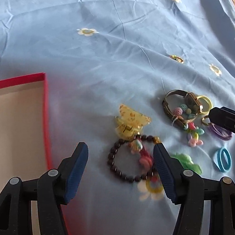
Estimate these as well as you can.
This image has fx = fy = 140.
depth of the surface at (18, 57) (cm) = 20.0
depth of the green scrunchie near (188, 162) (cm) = 14.8
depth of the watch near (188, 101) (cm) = 20.4
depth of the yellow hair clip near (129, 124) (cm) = 16.1
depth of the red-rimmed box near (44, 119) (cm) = 14.1
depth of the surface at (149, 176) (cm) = 15.3
